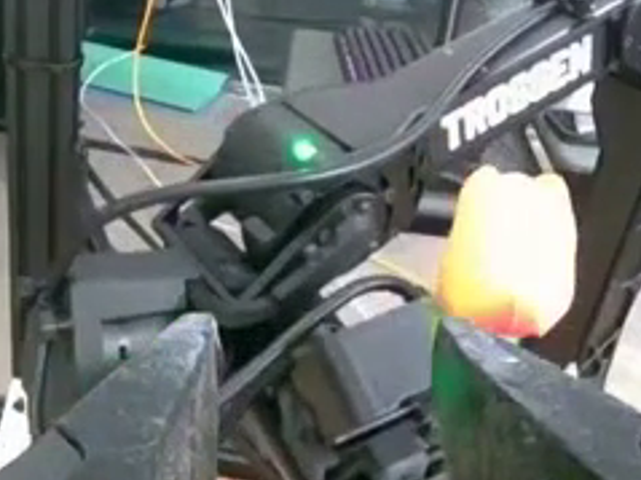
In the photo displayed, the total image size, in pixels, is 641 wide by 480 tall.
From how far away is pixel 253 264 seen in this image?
1.192 feet

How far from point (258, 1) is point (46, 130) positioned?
3.170m

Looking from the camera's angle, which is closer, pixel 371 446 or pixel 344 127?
pixel 371 446

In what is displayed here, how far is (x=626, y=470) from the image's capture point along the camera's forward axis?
0.069m

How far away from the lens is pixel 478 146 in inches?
15.78

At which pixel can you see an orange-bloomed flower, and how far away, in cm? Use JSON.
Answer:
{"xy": [508, 242], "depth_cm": 24.0}

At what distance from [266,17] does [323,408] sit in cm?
339.7

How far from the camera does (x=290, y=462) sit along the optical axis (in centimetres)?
34.3

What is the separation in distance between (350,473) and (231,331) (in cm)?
7.4

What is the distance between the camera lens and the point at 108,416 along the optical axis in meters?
0.076

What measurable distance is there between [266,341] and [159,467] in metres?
0.285

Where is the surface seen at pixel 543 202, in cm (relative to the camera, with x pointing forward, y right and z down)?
(24.7, 6.1, -1.1)

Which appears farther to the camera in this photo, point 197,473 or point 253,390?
point 253,390

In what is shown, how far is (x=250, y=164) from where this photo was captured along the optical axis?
370mm

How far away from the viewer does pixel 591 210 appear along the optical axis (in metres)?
0.533

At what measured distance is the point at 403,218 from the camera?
371 millimetres

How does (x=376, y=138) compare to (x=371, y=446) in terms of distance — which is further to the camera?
(x=376, y=138)

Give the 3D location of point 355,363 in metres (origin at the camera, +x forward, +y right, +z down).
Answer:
(0.304, 0.011, 0.042)
